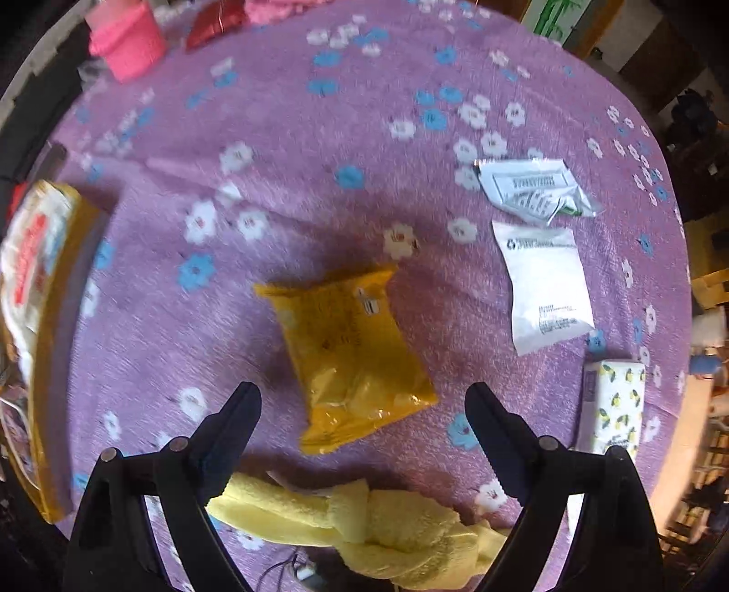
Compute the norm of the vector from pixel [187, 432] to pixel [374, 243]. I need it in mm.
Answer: Roughly 147 mm.
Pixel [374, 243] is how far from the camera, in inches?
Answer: The camera is 5.6 in from pixel [374, 243].
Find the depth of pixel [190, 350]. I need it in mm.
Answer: 129 mm, roughly.
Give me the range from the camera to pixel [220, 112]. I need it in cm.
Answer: Around 15.2 cm.
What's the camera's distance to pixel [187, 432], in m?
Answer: Pixel [187, 432] sits about 0.122 m away.
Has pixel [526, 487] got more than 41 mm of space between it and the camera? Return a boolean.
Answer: True
